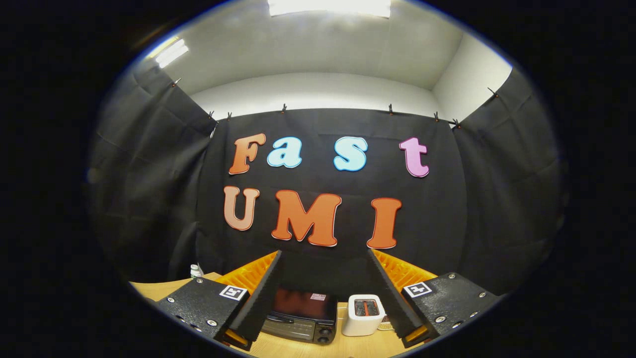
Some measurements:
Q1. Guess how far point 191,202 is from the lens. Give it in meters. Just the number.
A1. 0.797

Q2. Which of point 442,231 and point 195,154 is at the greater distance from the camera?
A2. point 195,154

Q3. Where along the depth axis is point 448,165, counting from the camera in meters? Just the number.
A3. 0.764

